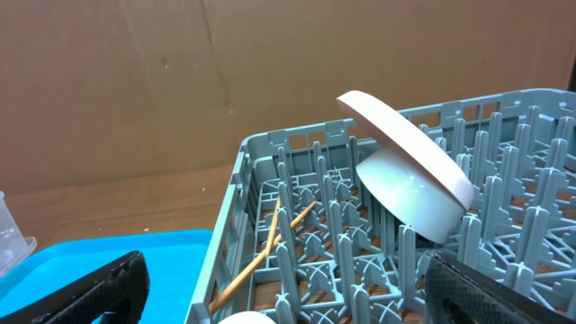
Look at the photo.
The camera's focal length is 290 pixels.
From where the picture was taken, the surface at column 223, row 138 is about 621 mm away.
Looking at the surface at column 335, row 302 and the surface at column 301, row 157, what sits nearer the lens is the surface at column 335, row 302.
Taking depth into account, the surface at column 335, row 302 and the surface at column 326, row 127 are 276 mm apart.
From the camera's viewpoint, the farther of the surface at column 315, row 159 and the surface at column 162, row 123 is the surface at column 162, row 123.
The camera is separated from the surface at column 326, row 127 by 470 mm.
